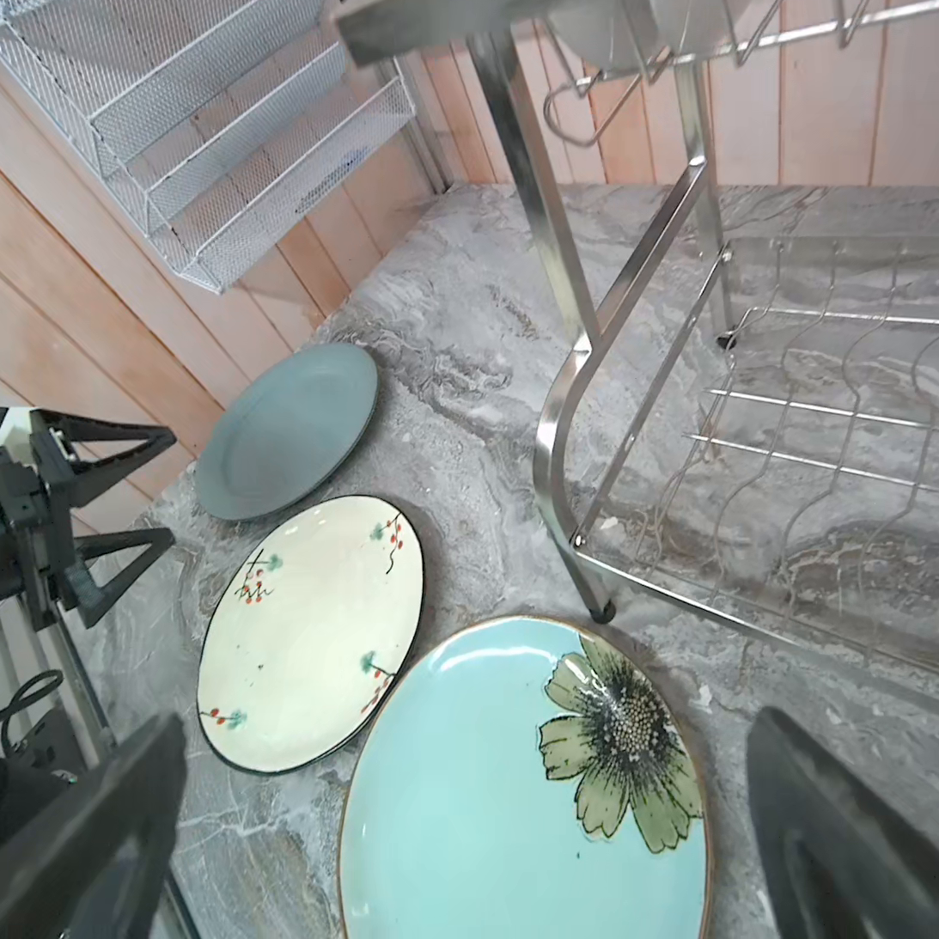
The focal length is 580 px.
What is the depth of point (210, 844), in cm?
37.8
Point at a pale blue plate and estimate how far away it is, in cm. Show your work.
Pixel: (484, 799)
Opposite edges: (352, 777), (701, 777)
Span in pixels = 701 − 352 = 349 px
True span ≈ 19.8 cm
Depth = focal length × true span / span in pixels = 580 × 19.8 / 349 = 32.9 cm
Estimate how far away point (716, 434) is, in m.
0.417
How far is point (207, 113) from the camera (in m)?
0.610
